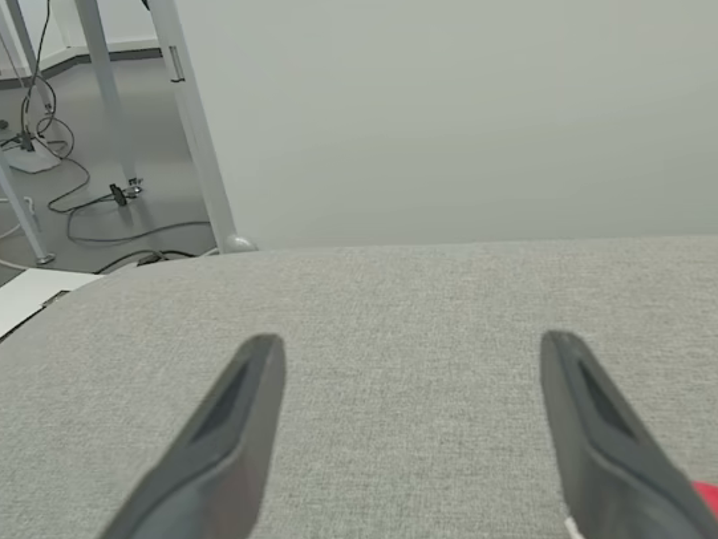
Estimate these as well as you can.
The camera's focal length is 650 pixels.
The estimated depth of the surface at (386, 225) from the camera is seven hundred eighteen millimetres.
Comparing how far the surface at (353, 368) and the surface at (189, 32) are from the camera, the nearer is the surface at (353, 368).
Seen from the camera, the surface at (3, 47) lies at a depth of two thousand four hundred seventy-one millimetres.
